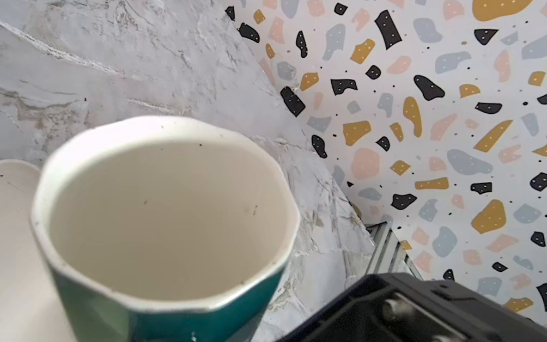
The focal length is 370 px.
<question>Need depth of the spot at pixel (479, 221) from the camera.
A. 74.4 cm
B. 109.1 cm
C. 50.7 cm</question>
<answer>A</answer>
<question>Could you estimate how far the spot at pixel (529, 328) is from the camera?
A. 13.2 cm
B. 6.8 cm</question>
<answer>A</answer>
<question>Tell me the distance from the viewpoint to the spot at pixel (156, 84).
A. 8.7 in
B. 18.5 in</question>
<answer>B</answer>
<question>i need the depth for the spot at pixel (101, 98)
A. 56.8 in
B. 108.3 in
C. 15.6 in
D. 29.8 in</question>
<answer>C</answer>
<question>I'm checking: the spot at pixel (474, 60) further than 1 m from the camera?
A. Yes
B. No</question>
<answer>B</answer>
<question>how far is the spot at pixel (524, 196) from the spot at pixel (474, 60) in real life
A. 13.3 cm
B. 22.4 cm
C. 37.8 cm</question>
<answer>B</answer>
